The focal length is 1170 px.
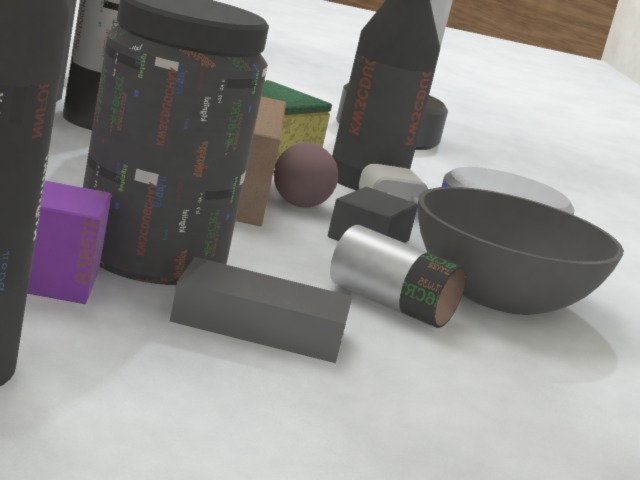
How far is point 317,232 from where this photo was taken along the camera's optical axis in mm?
686

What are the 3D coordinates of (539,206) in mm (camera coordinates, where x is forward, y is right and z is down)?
(686, 128, -20)

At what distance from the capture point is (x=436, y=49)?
2.531ft

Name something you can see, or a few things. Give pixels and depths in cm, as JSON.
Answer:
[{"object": "jar", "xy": [174, 132], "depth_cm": 52.8}, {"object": "battery", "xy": [398, 275], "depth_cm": 57.6}]

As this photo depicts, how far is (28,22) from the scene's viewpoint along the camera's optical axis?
38.0cm

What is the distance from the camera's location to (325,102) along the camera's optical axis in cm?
83.8

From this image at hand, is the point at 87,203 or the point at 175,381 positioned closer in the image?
the point at 175,381

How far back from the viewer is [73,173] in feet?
2.264

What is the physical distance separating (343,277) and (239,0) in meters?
1.001

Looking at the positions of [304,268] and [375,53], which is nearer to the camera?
[304,268]

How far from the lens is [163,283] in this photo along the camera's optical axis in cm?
55.8

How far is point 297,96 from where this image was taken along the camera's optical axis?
83.7cm

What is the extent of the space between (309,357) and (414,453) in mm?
81

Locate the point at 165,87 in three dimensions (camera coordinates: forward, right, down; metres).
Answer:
(0.521, -0.069, -0.068)

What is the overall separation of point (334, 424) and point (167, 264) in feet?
0.432

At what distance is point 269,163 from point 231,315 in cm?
16.4

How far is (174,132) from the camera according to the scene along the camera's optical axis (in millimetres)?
528

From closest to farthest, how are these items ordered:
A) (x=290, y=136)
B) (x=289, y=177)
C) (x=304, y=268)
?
(x=304, y=268), (x=289, y=177), (x=290, y=136)
